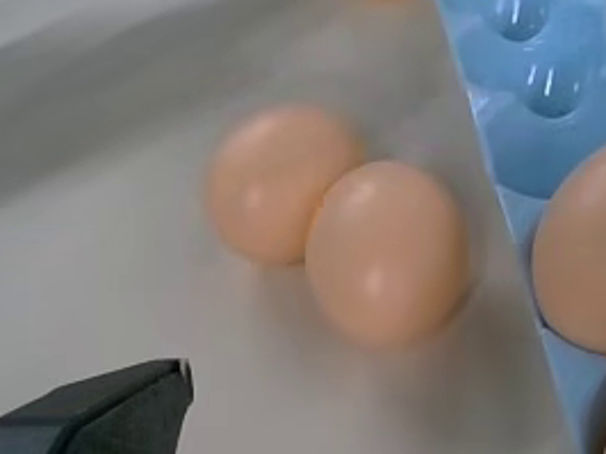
| 3D dist pixel [283, 247] to pixel [579, 370] | 0.091 m |
| pixel [71, 416] distance from viewpoint | 0.081 m |
| nearest pick (pixel [60, 142], pixel [333, 436]) | pixel [333, 436] |
| true distance pixel [60, 142] to pixel [231, 361] | 0.126 m |
| which farther pixel [579, 370] or pixel [283, 247] | pixel [283, 247] |
| sensor-to-pixel [231, 361] distance | 0.245 m |
